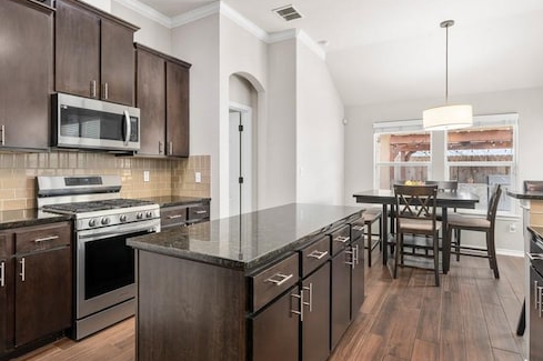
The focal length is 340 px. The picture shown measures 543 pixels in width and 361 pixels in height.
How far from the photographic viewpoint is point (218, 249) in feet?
4.77

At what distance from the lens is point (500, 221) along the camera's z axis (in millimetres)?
5498

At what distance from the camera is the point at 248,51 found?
4.33 metres

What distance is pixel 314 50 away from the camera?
16.9 ft

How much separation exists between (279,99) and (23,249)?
137 inches

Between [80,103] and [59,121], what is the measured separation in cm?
25

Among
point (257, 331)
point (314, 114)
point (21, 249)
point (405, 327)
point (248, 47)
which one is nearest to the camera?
point (257, 331)

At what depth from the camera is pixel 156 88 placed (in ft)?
11.6

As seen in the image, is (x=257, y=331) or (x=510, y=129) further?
(x=510, y=129)

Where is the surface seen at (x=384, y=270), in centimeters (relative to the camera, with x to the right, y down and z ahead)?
(140, 112, 438)

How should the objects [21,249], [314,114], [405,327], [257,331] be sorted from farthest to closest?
1. [314,114]
2. [405,327]
3. [21,249]
4. [257,331]

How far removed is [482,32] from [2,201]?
561cm

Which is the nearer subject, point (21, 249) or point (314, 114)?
point (21, 249)

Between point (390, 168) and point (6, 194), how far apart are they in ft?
18.8

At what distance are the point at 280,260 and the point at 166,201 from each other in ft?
7.21

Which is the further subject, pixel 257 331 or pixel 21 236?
pixel 21 236

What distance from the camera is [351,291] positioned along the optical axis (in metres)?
2.61

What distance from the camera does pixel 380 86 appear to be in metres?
5.86

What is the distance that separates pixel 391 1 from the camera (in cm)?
380

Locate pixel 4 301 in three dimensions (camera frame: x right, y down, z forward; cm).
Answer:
(-166, 75, 200)

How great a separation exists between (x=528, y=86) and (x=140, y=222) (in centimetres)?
573

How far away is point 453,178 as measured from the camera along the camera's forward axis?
5.87m

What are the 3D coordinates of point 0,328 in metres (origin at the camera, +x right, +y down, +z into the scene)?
(-1.67, 0.91, 1.98)
